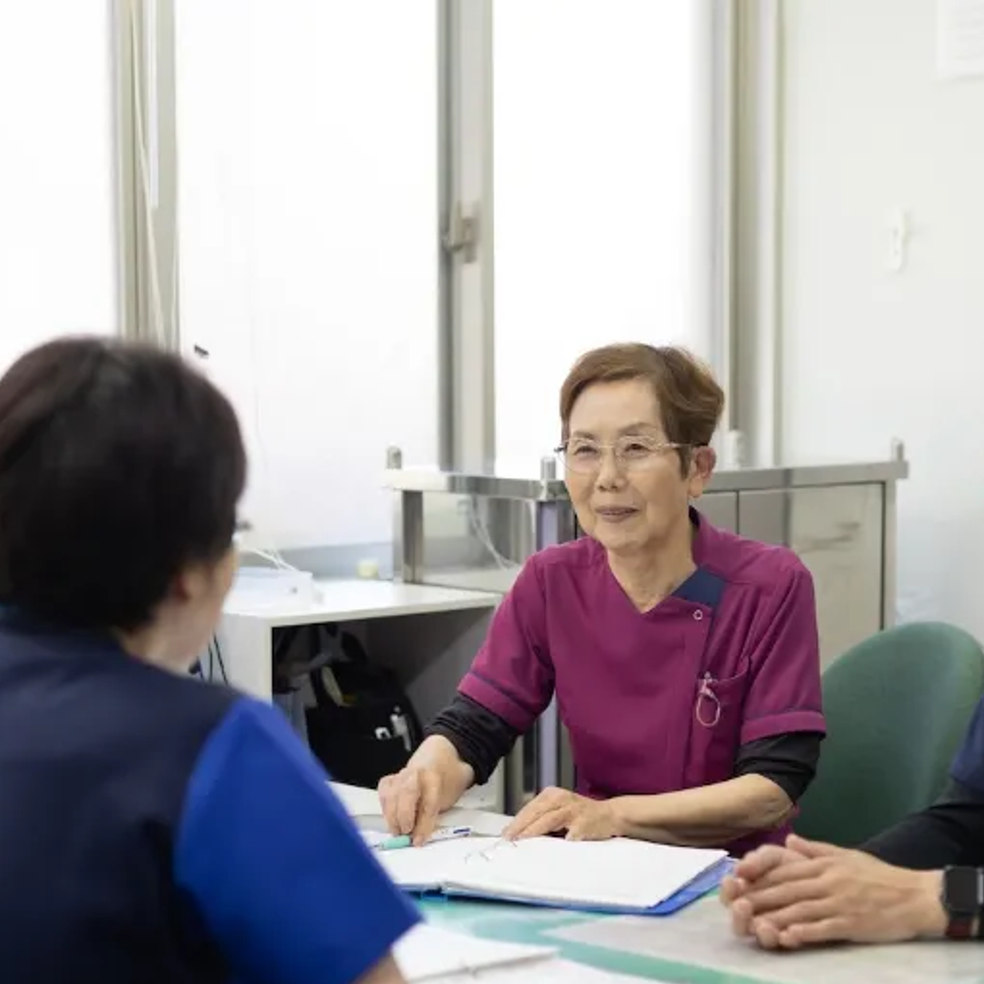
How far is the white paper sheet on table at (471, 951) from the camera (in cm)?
176.1
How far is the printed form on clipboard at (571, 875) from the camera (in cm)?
210.0
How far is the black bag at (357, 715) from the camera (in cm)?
351.2
